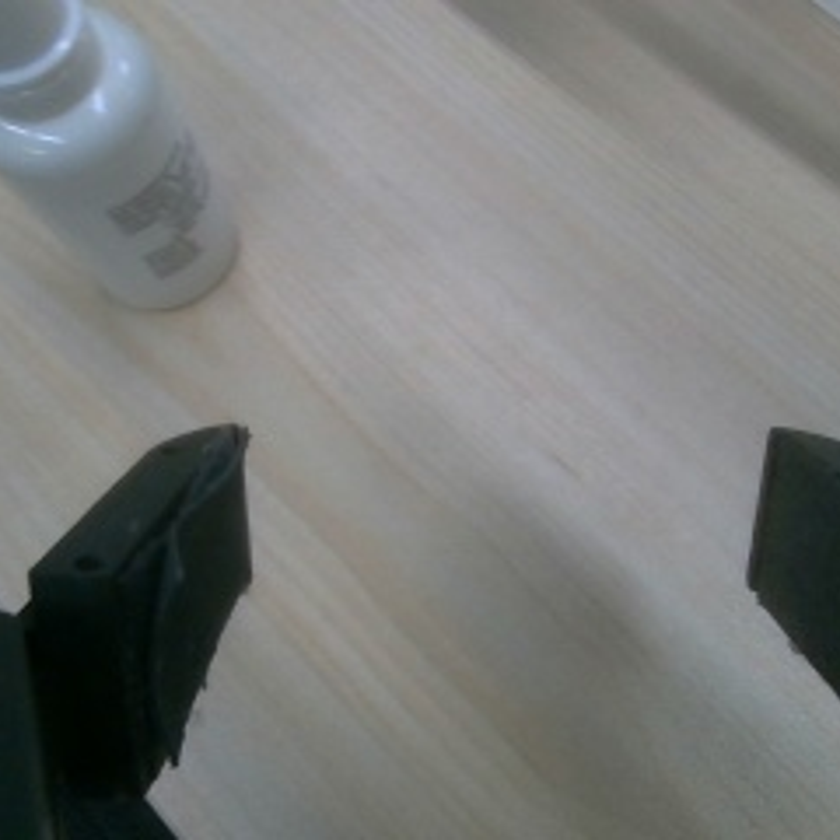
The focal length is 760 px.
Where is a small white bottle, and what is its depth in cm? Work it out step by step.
Position in the image: (71, 120)
Edge pixels: (4, 175), (167, 93)
Size in pixels = √((167 − 4)² + (175 − 93)²) = 182 px
True size ≈ 2.7 cm
Depth = focal length × true size ÷ size in pixels = 760 × 2.7 ÷ 182 = 11.3 cm
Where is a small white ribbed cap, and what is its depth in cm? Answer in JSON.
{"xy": [5, 40], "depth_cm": 9.6}
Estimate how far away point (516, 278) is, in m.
0.157
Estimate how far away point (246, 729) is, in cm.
13.5
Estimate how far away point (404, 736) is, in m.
0.134
